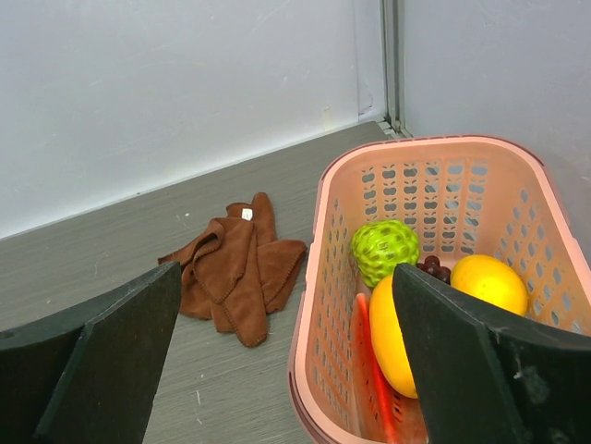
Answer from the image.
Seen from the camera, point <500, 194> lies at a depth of 35 centimeters.
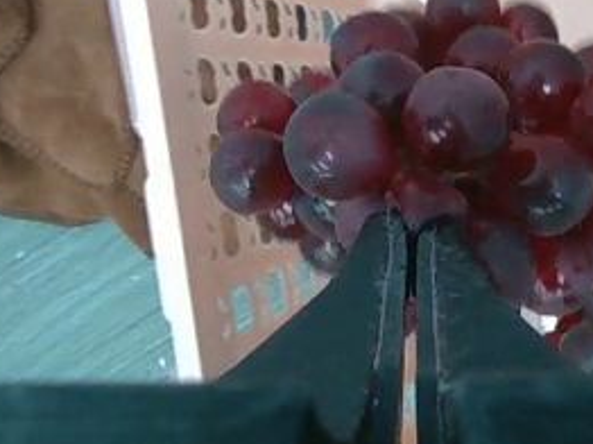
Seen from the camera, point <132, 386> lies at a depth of 4 centimeters.
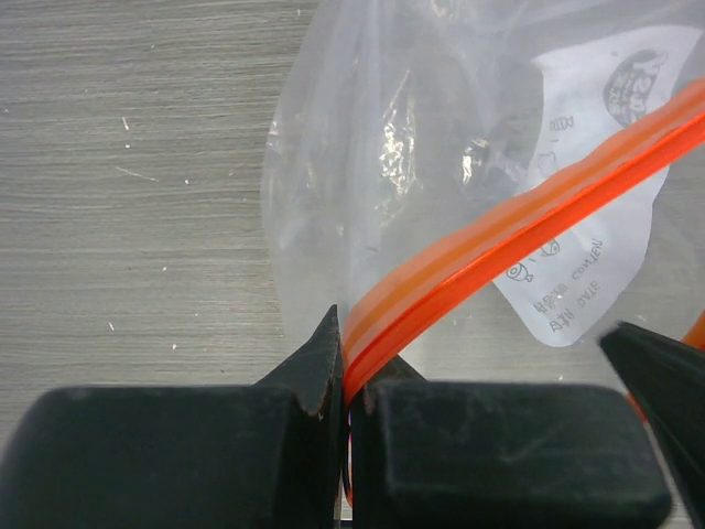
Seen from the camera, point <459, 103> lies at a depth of 32 centimeters.
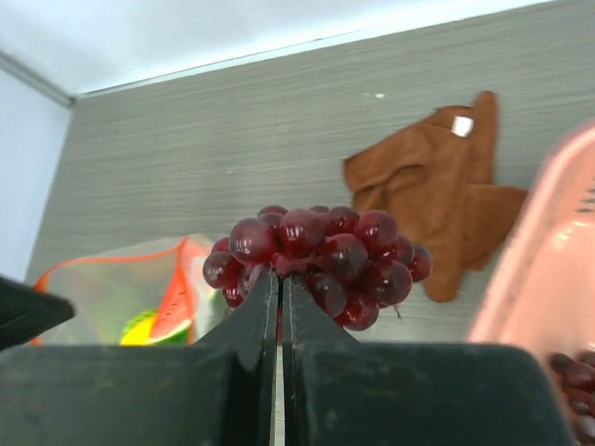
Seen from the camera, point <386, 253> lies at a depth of 16 centimeters.
